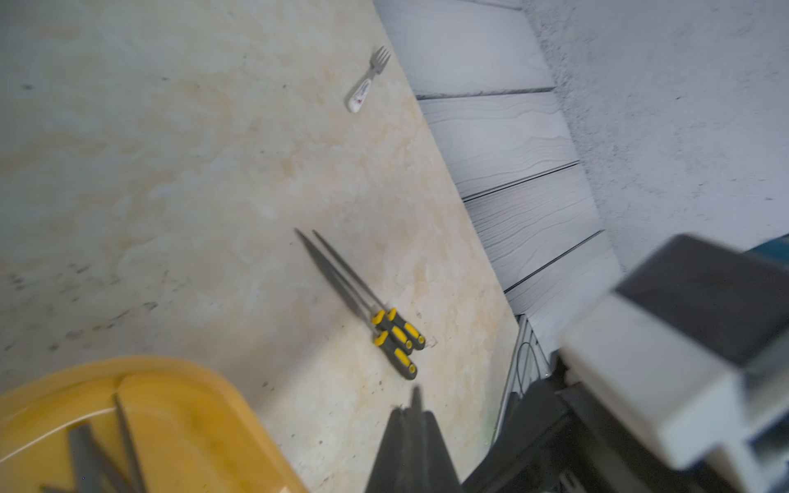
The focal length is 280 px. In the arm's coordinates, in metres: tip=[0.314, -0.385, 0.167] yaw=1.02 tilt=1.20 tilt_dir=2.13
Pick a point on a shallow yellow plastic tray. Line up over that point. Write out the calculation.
Shallow yellow plastic tray: at (206, 449)
Going straight down, the gripper lands at: (401, 412)
Offset right in the picture ~ -0.011 m
Offset up in the picture ~ -0.014 m
Picture right, in the arm's axes = (cos(yaw), sin(yaw)) = (cos(1.02), sin(1.02)) = (0.523, 0.852)
Picture up, in the arm's axes = (-sin(yaw), cos(yaw)) = (-0.852, 0.523)
Move = offset right * picture right + offset up * picture up = -0.011 * (0.523, 0.852) + (-0.014) * (-0.852, 0.523) = (0.006, -0.017) m
Goal = tip + move = (0.314, -0.385) + (0.006, -0.017) = (0.320, -0.402) m
Distance to move = sqrt(0.006**2 + (-0.017)**2) = 0.018 m
Lined up before moving (within 0.02 m)? 0.018 < 0.02, so yes
